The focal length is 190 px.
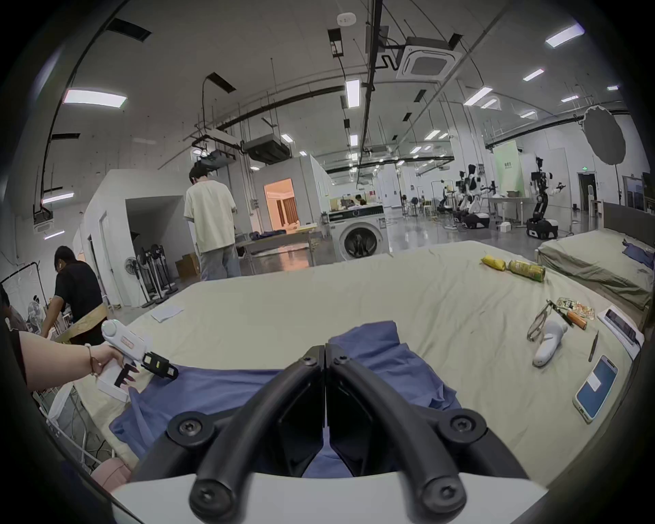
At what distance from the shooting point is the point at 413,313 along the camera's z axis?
0.479 metres

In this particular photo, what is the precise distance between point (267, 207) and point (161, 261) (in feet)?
14.461

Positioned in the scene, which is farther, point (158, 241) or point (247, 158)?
point (247, 158)

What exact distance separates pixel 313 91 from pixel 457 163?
535.7 cm

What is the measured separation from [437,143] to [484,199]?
200.73 inches

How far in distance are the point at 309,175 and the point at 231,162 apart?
2888 millimetres

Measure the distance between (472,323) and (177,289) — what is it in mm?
4890

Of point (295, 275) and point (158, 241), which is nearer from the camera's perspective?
point (295, 275)

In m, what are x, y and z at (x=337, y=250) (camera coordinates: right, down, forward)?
(0.107, -0.132, 2.071)

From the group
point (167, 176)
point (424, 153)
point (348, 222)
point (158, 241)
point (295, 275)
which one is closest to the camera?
point (295, 275)

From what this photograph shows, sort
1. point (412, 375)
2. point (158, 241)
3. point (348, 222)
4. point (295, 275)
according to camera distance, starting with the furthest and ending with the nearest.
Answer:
point (158, 241) → point (348, 222) → point (295, 275) → point (412, 375)

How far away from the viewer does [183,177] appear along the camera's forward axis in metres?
4.318

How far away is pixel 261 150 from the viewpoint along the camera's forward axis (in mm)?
5196

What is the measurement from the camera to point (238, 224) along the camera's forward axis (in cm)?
645.1

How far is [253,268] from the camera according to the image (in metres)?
2.270

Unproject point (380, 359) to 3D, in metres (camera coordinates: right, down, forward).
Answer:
(0.099, 0.182, 0.328)

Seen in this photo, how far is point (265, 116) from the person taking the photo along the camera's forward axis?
6079 mm

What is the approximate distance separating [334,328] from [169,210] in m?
6.486

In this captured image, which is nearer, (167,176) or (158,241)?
(167,176)

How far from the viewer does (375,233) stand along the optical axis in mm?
1978

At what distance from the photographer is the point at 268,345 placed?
18.41 inches

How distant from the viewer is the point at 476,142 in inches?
180.03

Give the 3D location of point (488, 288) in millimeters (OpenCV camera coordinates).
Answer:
(510, 82, 476)
